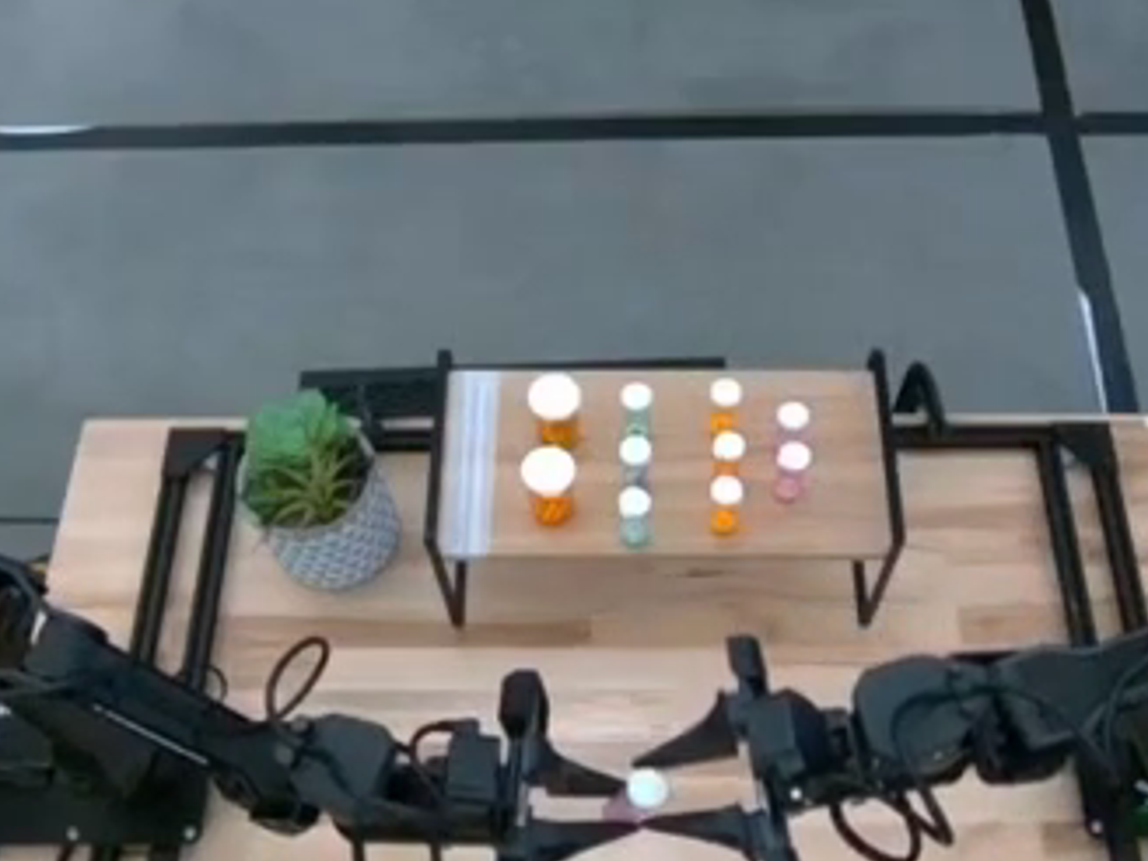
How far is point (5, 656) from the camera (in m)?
0.732
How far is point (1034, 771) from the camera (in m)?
0.676
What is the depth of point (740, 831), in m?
0.688
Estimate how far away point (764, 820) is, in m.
0.707
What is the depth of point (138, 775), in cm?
91.0
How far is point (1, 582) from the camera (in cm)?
70.0
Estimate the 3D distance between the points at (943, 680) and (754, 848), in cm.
16.2
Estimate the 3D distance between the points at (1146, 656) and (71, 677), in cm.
65.1
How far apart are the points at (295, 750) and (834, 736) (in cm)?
34.2
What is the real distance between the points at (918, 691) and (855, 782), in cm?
9.1
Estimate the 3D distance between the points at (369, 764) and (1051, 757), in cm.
42.1
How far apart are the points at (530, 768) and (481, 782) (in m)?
0.073
